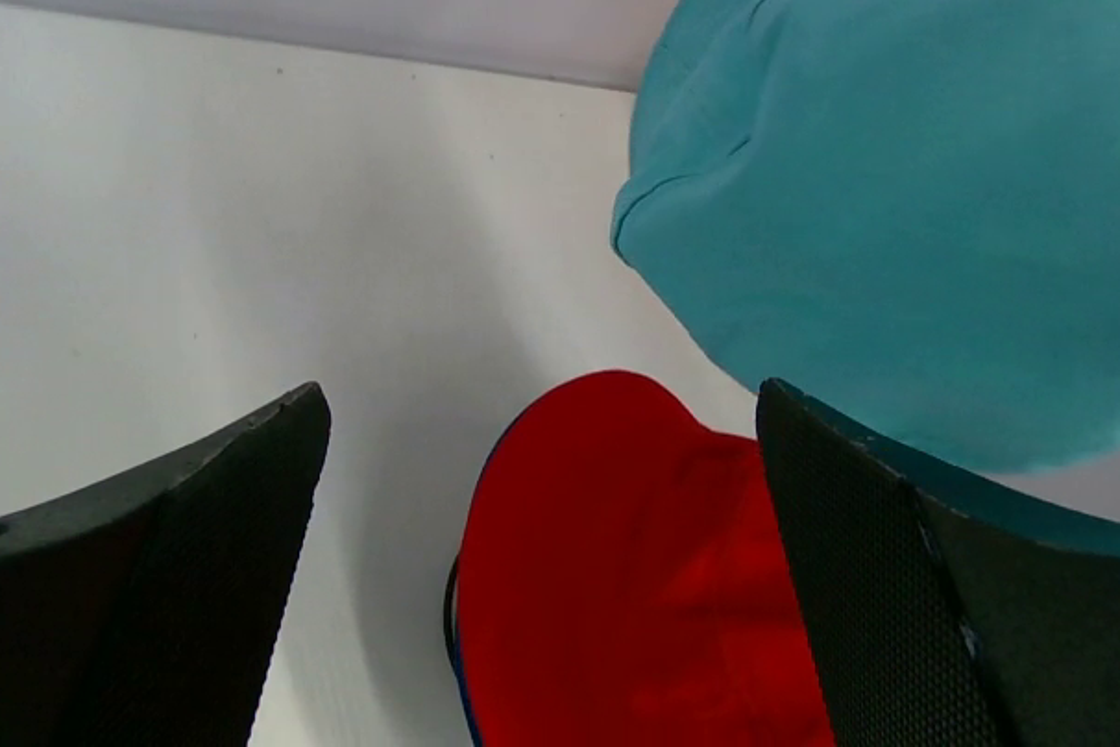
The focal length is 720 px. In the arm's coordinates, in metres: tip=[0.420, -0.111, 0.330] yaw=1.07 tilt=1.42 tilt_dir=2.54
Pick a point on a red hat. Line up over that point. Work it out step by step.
Red hat: at (644, 581)
Spot straight below the gripper: (225, 586)
Offset right in the picture ≈ 0.135 m
Offset up in the picture ≈ -0.009 m
Picture right, in the arm's axes = (cos(yaw), sin(yaw)) = (cos(1.07), sin(1.07)) = (0.480, 0.877)
Picture up, in the arm's axes = (-sin(yaw), cos(yaw)) = (-0.877, 0.480)
Move = offset right × picture right + offset up × picture up = 0.135 × (0.480, 0.877) + (-0.009) × (-0.877, 0.480) = (0.073, 0.114) m
New position = tip + move = (0.420, -0.111) + (0.073, 0.114) = (0.493, 0.003) m
Length of the move = √(0.073² + 0.114²) = 0.135 m
Lined up already (within 0.02 m)? 0.135 ≥ 0.02, so no
